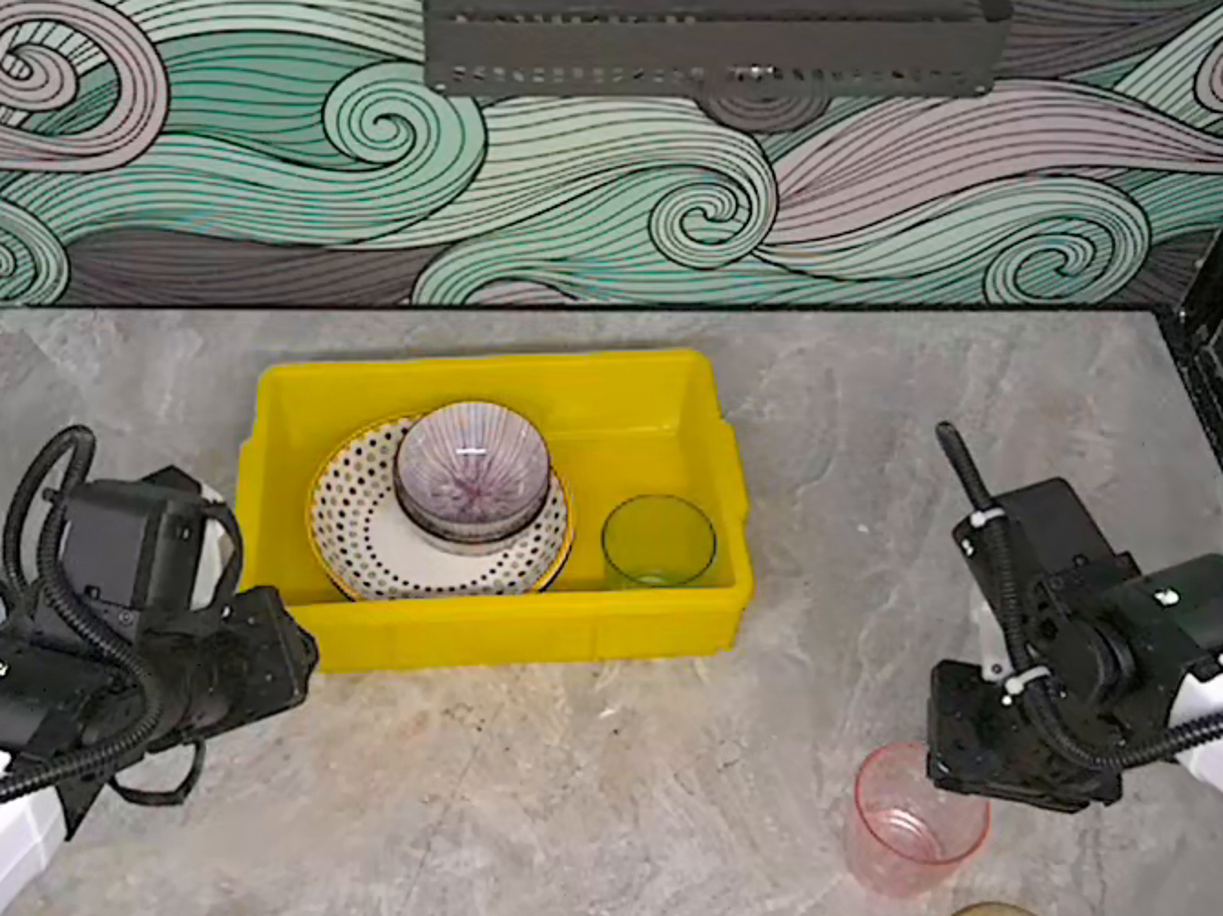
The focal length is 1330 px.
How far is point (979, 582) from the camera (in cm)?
68.4
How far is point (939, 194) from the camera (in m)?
1.179
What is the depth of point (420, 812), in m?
0.926
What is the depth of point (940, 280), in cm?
125.3
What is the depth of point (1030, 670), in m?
0.609
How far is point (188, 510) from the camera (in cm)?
62.5
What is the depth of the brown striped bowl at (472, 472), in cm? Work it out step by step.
Edge pixels: (393, 472), (550, 472)
Actual span ~ 11.9 cm
Span in pixels = 550 - 393 = 157 px
Distance from the camera = focal length * actual span / span in pixels = 1330 * 11.9 / 157 = 100.8 cm
